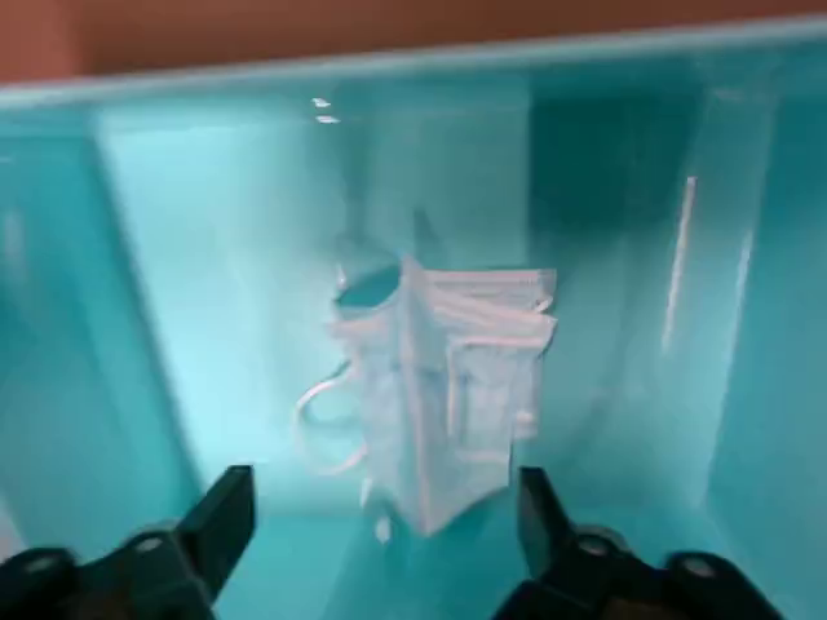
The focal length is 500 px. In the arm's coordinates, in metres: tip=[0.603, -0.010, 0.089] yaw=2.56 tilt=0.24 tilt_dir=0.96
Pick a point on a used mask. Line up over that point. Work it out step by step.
Used mask: pixel (433, 386)
Going straight down, the gripper lands at: (401, 367)
Offset right in the picture ~ 0.014 m
Offset up in the picture ~ -0.011 m
Picture right, in the arm's axes = (cos(yaw), sin(yaw)) = (cos(2.56), sin(2.56)) = (-0.836, 0.549)
Picture up, in the arm's axes = (-sin(yaw), cos(yaw)) = (-0.549, -0.836)
Move = offset right * picture right + offset up * picture up = 0.014 * (-0.836, 0.549) + (-0.011) * (-0.549, -0.836) = (-0.006, 0.017) m
New position = tip + move = (0.603, -0.010) + (-0.006, 0.017) = (0.597, 0.007) m
Length of the move = sqrt((-0.006)**2 + 0.017**2) = 0.018 m
Lined up already (within 0.02 m)? 0.018 < 0.02, so yes
